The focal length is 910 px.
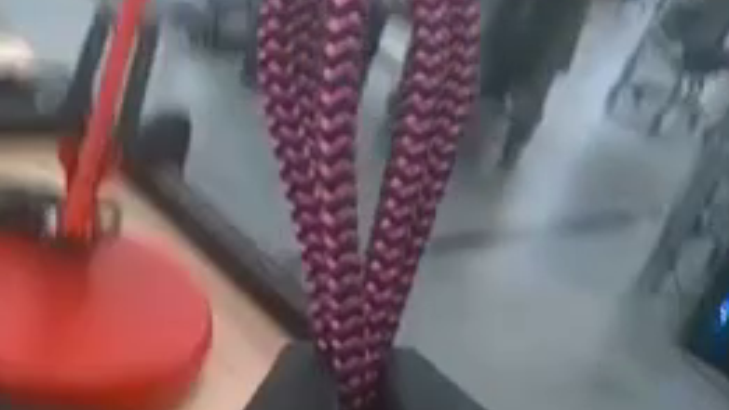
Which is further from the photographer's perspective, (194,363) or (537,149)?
(537,149)

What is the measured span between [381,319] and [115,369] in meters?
0.301

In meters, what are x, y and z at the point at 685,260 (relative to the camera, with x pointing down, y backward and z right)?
(0.208, -3.406, 1.154)

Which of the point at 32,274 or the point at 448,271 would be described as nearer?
the point at 32,274

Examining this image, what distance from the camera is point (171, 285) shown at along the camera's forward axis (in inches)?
17.70

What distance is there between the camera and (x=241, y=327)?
49.5 cm

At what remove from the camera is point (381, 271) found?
100mm

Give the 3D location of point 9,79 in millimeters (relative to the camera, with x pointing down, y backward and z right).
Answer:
(-91, -642, -259)

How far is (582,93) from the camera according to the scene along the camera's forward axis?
4.960 m

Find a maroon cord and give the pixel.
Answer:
(358, 358)

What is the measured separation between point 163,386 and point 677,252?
3.242 metres

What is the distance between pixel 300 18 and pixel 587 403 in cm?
246.6

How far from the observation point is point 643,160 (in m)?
5.036

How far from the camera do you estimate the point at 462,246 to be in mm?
3160

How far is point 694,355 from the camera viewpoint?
297.6 cm

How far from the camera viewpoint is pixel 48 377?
0.354 meters

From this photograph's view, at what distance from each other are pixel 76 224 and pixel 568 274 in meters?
2.980
